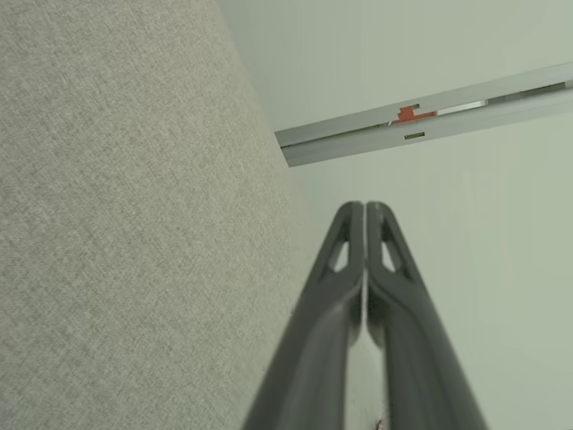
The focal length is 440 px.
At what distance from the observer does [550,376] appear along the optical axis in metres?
0.951

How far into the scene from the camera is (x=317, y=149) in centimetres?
77.9

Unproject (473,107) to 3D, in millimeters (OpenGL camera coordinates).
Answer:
(306, 176, -671)

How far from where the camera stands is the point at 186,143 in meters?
0.281

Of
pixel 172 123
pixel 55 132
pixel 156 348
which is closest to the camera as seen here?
pixel 55 132

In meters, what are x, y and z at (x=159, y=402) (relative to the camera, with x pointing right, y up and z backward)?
(-0.061, -0.092, -0.227)

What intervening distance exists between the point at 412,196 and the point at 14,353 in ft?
2.307

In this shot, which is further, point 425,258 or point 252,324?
point 425,258

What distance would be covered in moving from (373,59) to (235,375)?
0.540m

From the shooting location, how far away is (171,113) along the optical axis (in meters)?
0.271

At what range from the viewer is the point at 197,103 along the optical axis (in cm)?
30.0

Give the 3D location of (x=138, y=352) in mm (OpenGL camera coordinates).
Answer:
(-69, -65, -220)

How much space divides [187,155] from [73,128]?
8.1 centimetres

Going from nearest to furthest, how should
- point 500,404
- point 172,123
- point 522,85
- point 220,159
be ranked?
point 172,123
point 220,159
point 522,85
point 500,404

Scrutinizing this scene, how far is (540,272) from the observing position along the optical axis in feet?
2.653

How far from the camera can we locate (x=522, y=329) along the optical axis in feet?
2.940

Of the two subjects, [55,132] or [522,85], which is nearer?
[55,132]

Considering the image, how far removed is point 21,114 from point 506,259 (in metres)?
0.837

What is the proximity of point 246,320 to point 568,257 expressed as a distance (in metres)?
0.736

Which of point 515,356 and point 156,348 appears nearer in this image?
point 156,348

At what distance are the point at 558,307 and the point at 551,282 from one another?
6.9 centimetres

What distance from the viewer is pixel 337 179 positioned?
2.624 feet

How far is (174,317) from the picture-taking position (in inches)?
9.64
